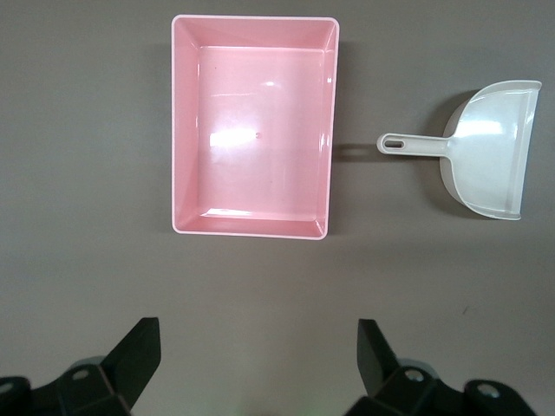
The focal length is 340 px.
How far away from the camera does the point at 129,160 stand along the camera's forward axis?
1.991 feet

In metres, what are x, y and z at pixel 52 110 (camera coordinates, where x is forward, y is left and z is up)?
(0.599, 0.409, 0.182)

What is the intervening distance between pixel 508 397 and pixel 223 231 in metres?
0.453

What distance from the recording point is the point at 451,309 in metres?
0.628

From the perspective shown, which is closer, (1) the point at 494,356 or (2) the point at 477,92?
(2) the point at 477,92

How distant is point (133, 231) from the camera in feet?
2.046

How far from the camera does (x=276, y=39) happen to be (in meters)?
0.544

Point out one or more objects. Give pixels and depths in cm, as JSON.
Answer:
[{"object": "beige dustpan", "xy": [494, 152], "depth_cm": 58.5}, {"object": "pink bin", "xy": [256, 130], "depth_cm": 59.6}]

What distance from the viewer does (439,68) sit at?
574 millimetres

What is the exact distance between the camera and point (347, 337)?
25.19 inches

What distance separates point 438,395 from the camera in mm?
100

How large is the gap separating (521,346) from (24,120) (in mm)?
1013

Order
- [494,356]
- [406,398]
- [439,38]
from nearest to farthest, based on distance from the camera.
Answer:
[406,398], [439,38], [494,356]

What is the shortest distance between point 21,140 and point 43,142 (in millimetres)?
41

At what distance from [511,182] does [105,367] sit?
2.223 ft

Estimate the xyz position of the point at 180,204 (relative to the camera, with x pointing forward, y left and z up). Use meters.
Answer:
(0.534, 0.158, 0.012)

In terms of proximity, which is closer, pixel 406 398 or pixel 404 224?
pixel 406 398

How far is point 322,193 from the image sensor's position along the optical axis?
561 millimetres
